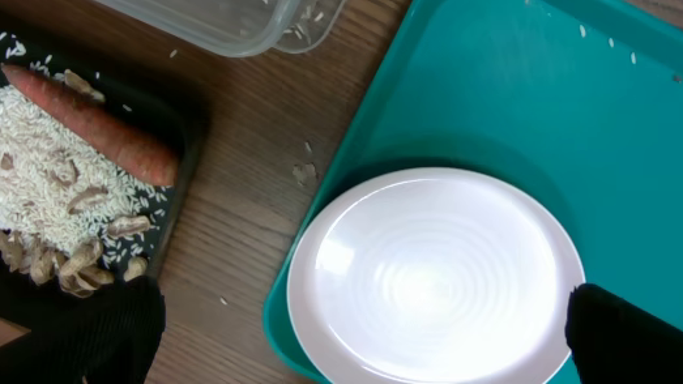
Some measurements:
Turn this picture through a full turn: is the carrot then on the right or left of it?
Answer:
left
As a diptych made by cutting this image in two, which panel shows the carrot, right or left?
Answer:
left
